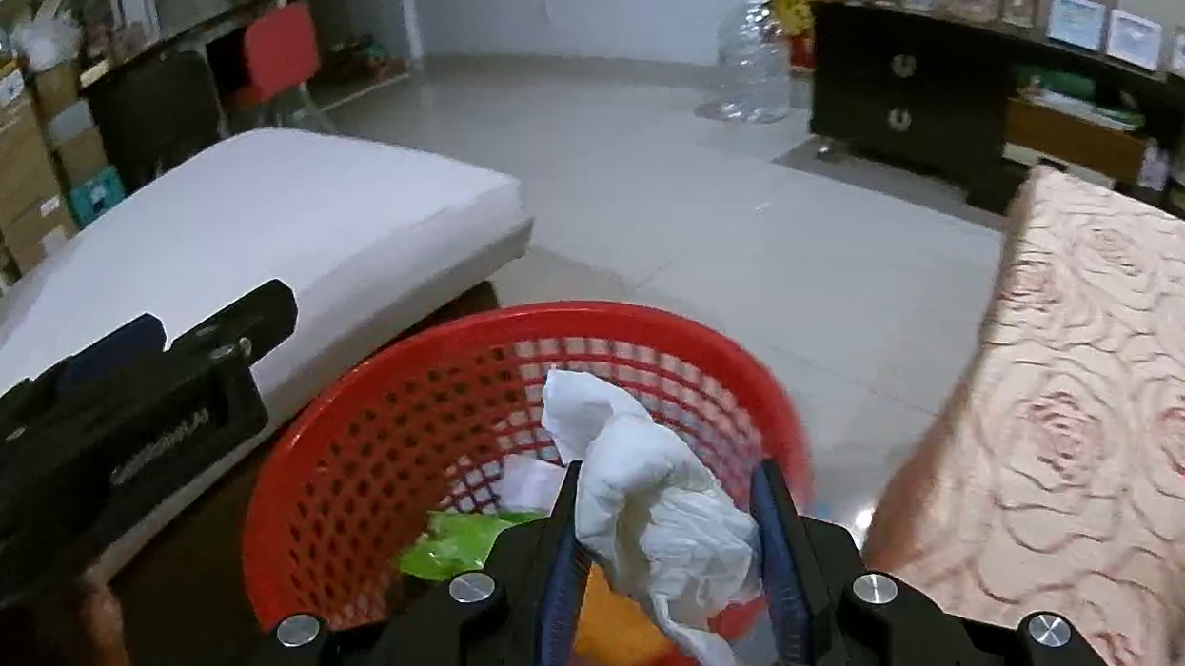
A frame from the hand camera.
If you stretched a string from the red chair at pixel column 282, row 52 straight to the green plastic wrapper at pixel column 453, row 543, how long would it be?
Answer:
roughly 227.5 centimetres
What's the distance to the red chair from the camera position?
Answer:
roughly 164.4 centimetres
